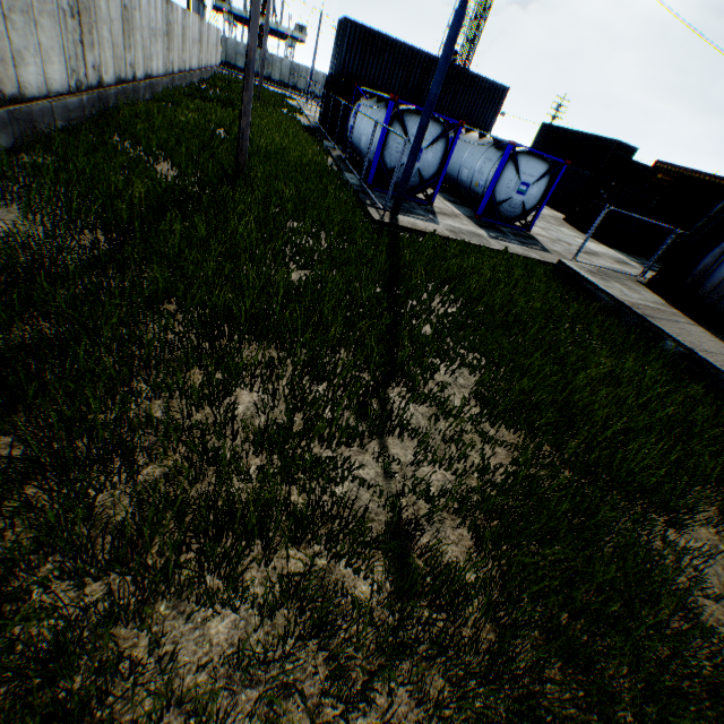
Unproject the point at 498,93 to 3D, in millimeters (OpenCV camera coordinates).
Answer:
(9649, -19019, 25625)

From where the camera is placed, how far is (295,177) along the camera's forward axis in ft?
38.1

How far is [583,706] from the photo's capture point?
2.60 m

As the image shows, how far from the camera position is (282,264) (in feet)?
20.4

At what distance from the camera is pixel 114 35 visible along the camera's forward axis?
11.5 m

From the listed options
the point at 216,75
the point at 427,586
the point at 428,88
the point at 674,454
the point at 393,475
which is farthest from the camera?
the point at 216,75

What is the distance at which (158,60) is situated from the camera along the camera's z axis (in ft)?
53.9

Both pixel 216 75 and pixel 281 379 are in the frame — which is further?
pixel 216 75

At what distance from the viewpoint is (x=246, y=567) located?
8.30 ft

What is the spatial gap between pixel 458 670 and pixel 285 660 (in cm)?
118

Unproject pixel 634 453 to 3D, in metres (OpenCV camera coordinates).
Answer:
(3.45, 1.15, 4.59)

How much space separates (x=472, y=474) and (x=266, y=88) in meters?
48.8

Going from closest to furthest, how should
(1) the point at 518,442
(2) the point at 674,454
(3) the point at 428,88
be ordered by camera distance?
1. (1) the point at 518,442
2. (2) the point at 674,454
3. (3) the point at 428,88

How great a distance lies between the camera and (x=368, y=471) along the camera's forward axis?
148 inches

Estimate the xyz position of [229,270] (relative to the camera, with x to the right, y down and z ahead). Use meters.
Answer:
(-2.15, -1.48, 5.87)

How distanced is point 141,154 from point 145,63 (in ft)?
27.7

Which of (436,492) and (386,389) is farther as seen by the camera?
(386,389)

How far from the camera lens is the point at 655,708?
2.64 metres

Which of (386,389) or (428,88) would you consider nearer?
(386,389)

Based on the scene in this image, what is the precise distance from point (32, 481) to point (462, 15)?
12.6 metres

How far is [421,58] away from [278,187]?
69.5 ft

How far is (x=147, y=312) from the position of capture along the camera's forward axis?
4.32 m

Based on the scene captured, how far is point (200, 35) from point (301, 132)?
51.2 feet
